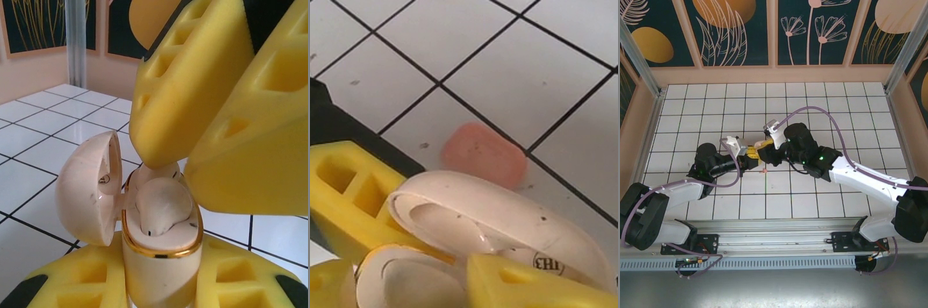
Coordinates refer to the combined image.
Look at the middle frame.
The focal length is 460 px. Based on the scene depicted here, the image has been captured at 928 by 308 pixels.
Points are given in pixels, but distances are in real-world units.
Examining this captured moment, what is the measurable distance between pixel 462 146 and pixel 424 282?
0.234 metres

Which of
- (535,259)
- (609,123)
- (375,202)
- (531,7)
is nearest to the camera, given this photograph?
(535,259)

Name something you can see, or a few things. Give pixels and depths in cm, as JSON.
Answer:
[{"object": "pinkish-red bud", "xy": [485, 155], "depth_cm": 33.4}]

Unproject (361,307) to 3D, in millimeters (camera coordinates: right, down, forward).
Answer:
(-23, 35, 104)

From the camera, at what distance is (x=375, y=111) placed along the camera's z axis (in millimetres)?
392

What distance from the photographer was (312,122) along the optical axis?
128 millimetres

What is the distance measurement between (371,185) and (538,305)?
6.4cm

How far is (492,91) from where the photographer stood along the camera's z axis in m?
0.384

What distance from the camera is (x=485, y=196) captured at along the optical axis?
101 millimetres

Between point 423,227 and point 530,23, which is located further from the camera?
point 530,23

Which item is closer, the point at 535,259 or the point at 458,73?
the point at 535,259

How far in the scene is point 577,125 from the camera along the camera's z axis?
35.7 cm

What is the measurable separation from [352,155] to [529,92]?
270mm

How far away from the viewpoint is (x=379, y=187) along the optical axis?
127mm

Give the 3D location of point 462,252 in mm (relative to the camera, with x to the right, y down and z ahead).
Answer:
(-1, 23, 113)

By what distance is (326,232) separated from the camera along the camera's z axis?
13.3cm

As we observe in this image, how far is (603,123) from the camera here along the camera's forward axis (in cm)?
35.5
